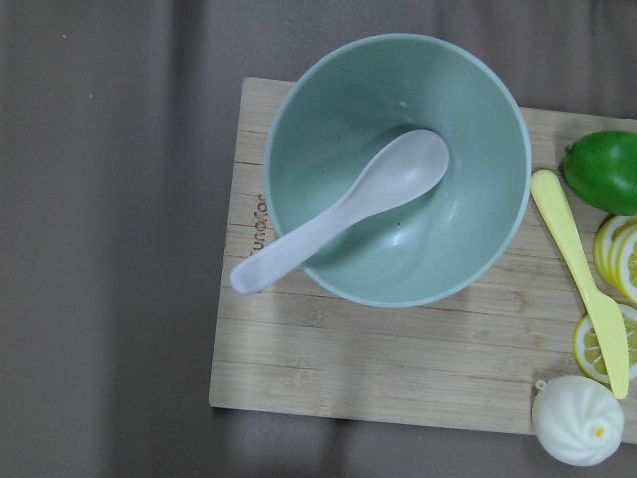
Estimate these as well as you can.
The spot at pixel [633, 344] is 16 mm above the table.
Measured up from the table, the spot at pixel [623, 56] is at 0 mm.
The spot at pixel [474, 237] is 92 mm above the table.
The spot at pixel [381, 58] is 111 mm above the table.
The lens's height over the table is 344 mm.
